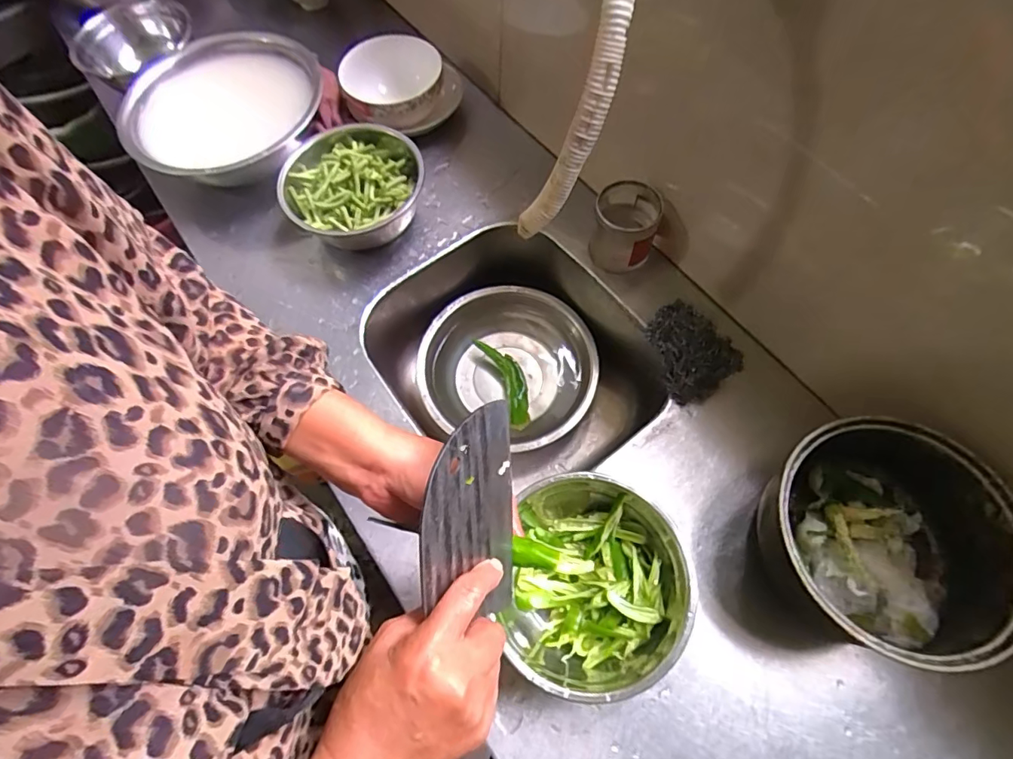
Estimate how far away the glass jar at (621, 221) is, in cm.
67.7
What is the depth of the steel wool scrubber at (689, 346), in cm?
61.7
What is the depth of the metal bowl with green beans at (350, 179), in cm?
70.7
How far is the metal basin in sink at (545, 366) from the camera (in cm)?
77.3
